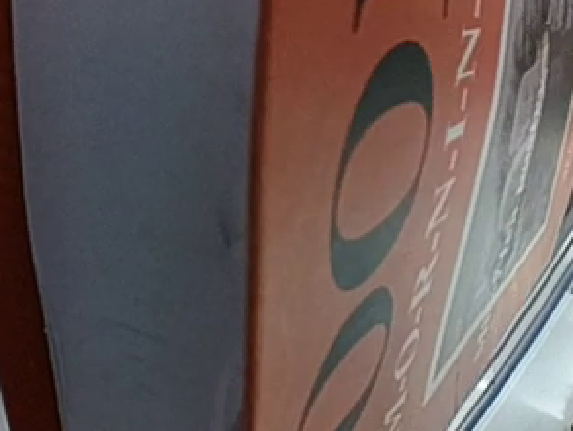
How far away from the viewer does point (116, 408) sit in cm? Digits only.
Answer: 8.2
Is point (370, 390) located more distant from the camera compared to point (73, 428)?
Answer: Yes
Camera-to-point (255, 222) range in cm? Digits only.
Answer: 6.6
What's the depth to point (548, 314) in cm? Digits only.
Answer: 47.6
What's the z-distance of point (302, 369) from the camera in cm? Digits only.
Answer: 8.2
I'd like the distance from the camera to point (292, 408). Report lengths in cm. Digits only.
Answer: 8.3
